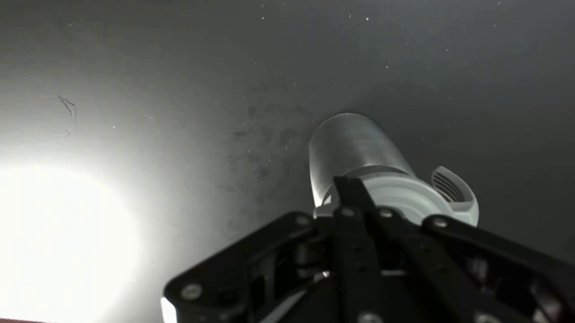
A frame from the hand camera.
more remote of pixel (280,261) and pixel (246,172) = pixel (246,172)
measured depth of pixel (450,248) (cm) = 11.3
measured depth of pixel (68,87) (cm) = 43.1
